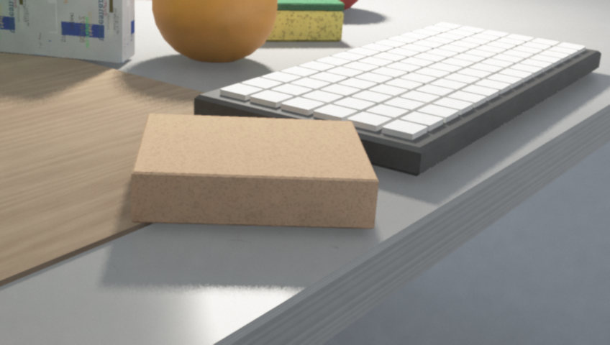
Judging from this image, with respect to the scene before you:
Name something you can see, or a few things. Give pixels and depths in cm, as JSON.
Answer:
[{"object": "keyboard", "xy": [413, 90], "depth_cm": 51.1}]

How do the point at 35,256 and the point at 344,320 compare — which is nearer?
the point at 35,256

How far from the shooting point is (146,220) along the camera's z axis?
13.84 inches

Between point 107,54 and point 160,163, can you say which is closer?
point 160,163

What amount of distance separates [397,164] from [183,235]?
119 mm

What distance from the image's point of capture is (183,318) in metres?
0.290

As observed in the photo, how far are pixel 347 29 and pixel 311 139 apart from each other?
379mm

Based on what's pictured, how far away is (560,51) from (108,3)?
304 millimetres

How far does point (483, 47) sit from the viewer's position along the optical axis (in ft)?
2.064

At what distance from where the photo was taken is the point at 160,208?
0.350 m

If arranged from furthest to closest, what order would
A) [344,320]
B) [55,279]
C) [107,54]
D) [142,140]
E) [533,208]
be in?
1. [533,208]
2. [107,54]
3. [142,140]
4. [344,320]
5. [55,279]

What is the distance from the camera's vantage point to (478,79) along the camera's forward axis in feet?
1.771

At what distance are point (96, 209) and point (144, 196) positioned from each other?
0.085 feet

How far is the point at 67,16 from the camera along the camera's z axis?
0.582 m

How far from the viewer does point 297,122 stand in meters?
0.419

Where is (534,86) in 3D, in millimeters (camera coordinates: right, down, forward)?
(136, -51, 546)

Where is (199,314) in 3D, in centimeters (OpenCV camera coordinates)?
(-3.3, 4.5, 29.3)

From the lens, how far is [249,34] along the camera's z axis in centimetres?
58.7
